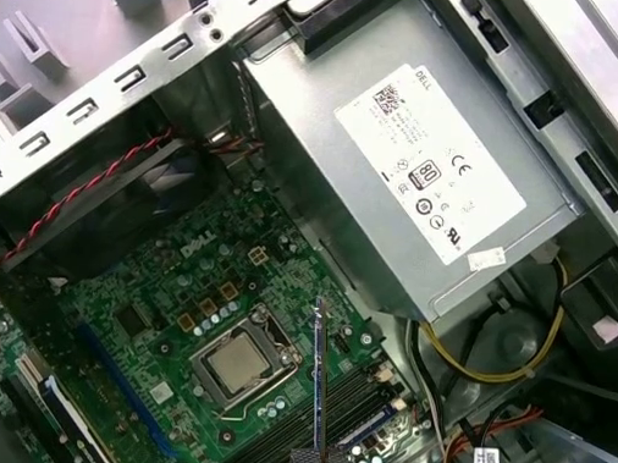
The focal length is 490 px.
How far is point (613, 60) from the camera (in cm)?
18.3
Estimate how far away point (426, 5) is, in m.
0.201
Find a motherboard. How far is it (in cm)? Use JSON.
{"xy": [152, 381], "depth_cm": 33.6}
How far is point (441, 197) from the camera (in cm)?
19.9
